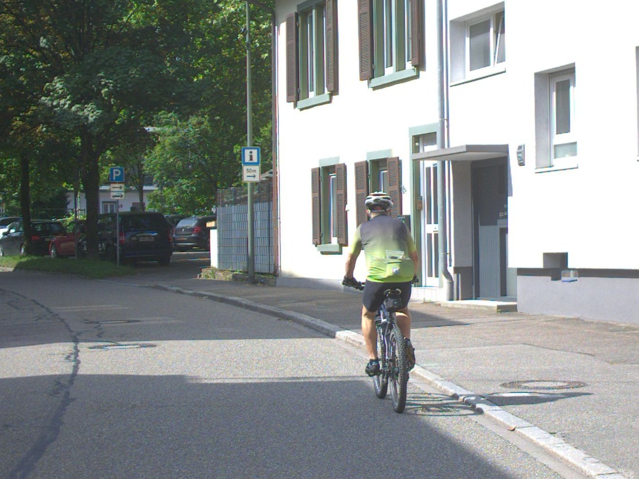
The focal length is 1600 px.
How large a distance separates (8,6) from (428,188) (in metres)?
22.8

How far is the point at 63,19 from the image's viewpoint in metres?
49.3

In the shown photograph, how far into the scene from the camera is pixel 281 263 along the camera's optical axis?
3637 centimetres

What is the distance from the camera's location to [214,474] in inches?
387

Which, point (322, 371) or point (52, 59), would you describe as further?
point (52, 59)

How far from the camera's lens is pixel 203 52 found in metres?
46.8

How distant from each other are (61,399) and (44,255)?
4275 centimetres

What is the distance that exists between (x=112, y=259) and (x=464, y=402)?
115ft

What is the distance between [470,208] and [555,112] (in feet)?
11.0

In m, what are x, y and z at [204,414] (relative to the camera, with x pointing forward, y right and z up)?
(12.73, -0.91, -1.39)

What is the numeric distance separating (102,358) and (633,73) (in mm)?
7447

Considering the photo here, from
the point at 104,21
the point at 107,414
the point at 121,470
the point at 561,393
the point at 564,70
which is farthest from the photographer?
the point at 104,21

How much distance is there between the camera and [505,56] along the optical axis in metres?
24.3

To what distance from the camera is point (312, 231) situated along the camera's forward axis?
1315 inches

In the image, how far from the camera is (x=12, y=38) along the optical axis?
50.7 m

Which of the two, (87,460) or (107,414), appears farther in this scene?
(107,414)

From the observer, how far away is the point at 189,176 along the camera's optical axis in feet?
220

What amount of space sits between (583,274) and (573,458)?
38.7 feet

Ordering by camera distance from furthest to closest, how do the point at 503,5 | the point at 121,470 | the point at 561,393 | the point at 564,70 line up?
1. the point at 503,5
2. the point at 564,70
3. the point at 561,393
4. the point at 121,470

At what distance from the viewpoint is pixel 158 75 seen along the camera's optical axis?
145ft

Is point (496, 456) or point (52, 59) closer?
point (496, 456)

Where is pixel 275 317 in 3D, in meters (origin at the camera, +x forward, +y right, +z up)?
(25.49, -0.71, -1.23)

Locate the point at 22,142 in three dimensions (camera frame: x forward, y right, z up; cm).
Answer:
(5728, -1059, 343)
